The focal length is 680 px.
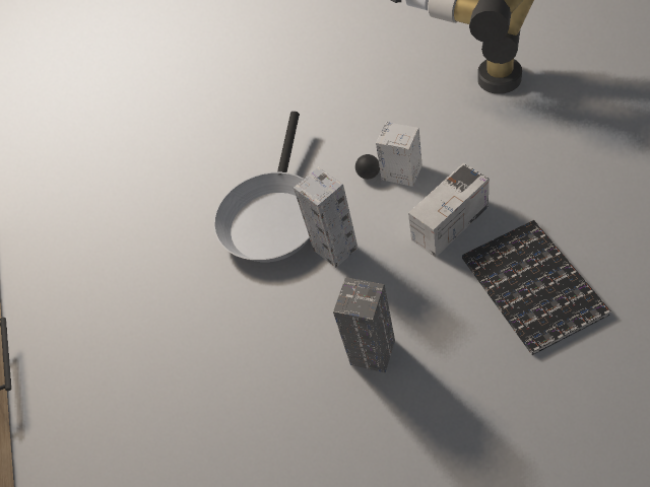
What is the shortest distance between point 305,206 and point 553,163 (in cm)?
57.7

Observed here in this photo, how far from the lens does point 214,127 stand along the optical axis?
1743 mm

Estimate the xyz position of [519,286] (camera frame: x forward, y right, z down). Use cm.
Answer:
(131.8, 37.7, 8.4)

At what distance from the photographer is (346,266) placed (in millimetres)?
1432

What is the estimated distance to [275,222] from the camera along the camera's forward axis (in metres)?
1.526

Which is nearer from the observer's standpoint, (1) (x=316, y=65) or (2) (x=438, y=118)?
(2) (x=438, y=118)

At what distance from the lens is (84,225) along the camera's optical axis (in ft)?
5.328

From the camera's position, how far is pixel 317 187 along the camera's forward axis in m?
1.289

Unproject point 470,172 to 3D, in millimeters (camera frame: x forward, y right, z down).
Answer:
(1394, 298, -145)

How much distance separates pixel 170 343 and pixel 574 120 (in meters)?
1.023

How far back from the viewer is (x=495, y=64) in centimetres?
159.8

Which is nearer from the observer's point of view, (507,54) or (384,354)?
(384,354)

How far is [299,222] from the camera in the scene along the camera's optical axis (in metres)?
1.515

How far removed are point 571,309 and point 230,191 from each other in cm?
76.9

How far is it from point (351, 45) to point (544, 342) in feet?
3.241

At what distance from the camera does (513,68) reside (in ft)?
5.365

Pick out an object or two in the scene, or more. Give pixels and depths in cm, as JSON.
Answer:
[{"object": "box", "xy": [449, 209], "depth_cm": 135.0}, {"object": "ball", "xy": [367, 166], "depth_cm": 151.4}, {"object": "pan", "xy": [264, 212], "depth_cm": 154.9}, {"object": "book", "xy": [535, 286], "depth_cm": 131.2}]

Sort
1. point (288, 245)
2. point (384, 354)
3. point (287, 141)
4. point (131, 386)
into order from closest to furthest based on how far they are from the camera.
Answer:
point (384, 354) → point (131, 386) → point (288, 245) → point (287, 141)
